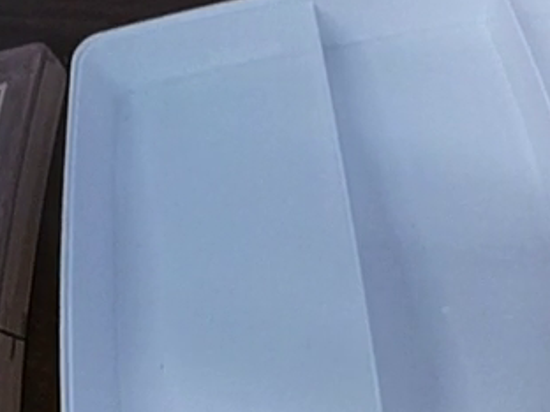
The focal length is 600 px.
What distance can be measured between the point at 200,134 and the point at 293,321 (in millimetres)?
94

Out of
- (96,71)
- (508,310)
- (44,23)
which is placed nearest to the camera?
(508,310)

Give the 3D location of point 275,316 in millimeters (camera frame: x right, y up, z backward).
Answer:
(0, -41, -223)

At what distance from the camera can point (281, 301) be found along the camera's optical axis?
0.225m

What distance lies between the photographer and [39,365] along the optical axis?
0.774ft

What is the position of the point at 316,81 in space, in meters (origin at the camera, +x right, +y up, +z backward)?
(0.018, 0.055, -0.260)

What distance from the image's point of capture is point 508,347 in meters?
0.201

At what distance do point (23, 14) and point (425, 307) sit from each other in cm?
28.1

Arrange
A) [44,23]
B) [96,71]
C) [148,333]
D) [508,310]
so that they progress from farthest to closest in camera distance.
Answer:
[44,23]
[96,71]
[148,333]
[508,310]

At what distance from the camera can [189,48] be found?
258 millimetres

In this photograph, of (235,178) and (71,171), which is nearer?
(71,171)

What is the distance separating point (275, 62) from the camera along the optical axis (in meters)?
0.268

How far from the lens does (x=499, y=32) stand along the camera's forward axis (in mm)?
242

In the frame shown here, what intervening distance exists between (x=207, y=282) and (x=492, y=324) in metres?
0.110

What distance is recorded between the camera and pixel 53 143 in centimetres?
27.6

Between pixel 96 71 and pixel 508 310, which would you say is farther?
pixel 96 71

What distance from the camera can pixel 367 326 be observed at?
0.214 metres

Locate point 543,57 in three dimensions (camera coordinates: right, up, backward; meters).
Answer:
(0.119, 0.067, -0.243)

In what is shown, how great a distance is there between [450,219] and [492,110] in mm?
54

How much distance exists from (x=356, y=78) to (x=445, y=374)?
13.0cm

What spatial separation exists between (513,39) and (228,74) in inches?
5.03

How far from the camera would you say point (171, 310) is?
232mm

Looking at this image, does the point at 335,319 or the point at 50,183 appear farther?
the point at 50,183
